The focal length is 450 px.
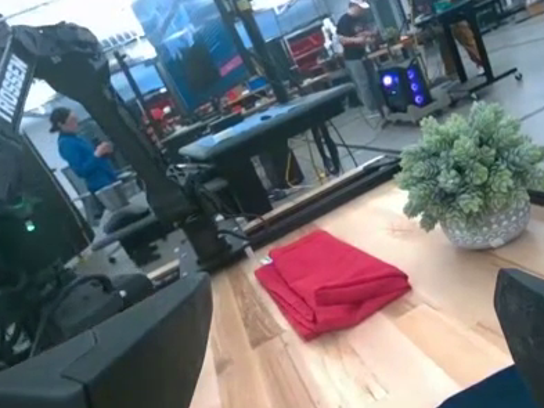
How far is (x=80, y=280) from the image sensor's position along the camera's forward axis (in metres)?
0.47

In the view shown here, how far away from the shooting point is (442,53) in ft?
14.12

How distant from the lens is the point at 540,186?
409 millimetres

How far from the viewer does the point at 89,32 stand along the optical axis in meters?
0.60

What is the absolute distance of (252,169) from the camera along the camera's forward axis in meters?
1.22

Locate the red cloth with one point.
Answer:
(331, 280)

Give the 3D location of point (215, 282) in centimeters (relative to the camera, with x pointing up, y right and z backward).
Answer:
(-12.6, -8.8, -72.4)

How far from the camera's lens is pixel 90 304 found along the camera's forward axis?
42.7 centimetres

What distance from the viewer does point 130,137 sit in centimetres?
66.3

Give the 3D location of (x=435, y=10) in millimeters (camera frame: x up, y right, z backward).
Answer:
(1846, 1560, -4164)

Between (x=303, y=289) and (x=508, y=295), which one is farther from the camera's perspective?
(x=303, y=289)

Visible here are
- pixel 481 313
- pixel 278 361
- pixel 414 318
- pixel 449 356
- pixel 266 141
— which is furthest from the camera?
pixel 266 141

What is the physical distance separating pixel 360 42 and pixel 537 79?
5.632 feet

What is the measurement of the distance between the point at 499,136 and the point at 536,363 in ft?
1.21

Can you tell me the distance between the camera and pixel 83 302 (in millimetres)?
435

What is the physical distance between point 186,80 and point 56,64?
0.86 meters

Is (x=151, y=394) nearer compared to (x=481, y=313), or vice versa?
(x=151, y=394)

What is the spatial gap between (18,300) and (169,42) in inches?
44.21
